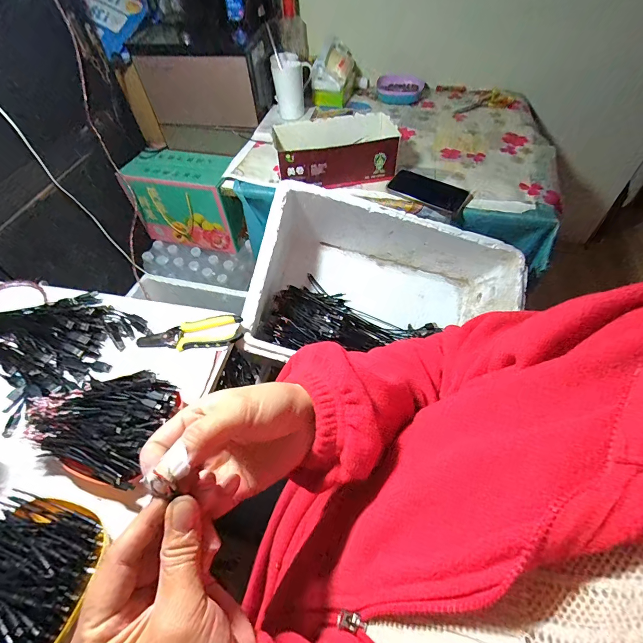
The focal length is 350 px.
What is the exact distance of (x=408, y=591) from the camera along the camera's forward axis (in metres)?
0.199

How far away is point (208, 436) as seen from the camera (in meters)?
0.210

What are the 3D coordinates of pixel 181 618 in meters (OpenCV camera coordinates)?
(-0.069, 0.145, 0.170)

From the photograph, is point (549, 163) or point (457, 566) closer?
point (457, 566)

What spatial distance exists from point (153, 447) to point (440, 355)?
265 mm

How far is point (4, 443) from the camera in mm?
474

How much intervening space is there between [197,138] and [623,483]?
3.709 feet

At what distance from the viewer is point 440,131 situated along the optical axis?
0.887m

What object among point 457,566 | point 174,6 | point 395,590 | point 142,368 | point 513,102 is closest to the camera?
point 457,566

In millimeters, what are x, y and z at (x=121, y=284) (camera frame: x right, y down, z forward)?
(-586, -107, 1013)

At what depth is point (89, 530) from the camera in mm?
380

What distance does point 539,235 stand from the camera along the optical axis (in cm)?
71.1

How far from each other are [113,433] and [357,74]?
1071 millimetres

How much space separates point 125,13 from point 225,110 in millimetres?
410

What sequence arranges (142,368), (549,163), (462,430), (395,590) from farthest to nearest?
(549,163), (142,368), (462,430), (395,590)

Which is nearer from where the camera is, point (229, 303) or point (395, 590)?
point (395, 590)

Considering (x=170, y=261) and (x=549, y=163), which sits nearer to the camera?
(x=549, y=163)

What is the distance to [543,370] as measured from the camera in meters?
0.226

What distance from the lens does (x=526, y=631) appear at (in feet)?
0.536

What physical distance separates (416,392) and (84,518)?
0.393 m

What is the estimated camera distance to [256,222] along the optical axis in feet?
2.790

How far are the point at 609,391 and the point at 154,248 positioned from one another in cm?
122.2

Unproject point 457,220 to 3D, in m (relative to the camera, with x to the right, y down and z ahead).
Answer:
(0.277, -0.206, 0.706)
